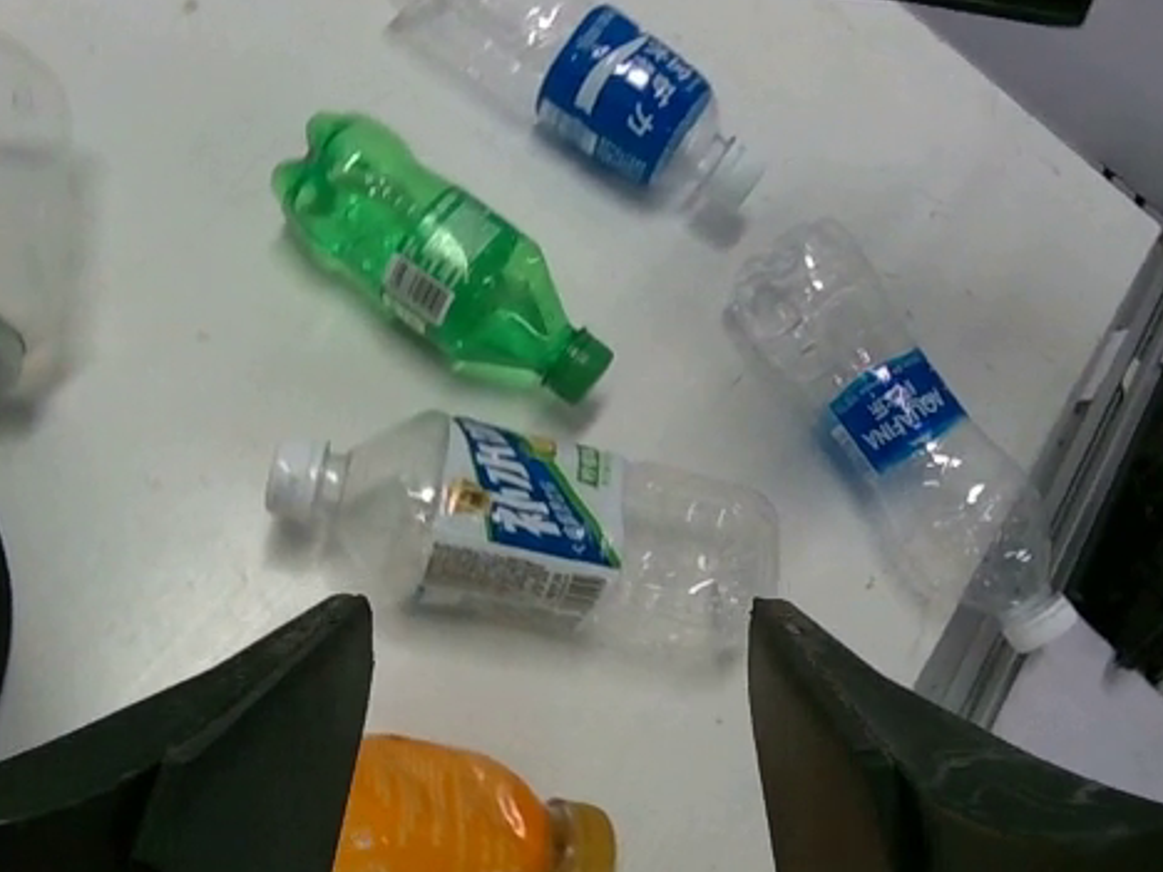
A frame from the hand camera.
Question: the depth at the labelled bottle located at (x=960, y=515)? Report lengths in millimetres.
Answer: 452 millimetres, roughly.

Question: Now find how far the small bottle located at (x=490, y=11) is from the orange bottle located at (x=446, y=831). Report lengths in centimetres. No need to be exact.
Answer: Just about 41 centimetres.

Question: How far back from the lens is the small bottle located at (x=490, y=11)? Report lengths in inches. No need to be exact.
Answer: 20 inches.

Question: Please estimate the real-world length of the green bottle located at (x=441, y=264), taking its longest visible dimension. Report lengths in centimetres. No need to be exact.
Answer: I make the green bottle located at (x=441, y=264) about 15 centimetres.

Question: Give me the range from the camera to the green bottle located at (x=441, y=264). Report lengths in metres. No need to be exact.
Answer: Maybe 0.40 metres.

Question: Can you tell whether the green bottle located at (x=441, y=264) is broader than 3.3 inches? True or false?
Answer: False

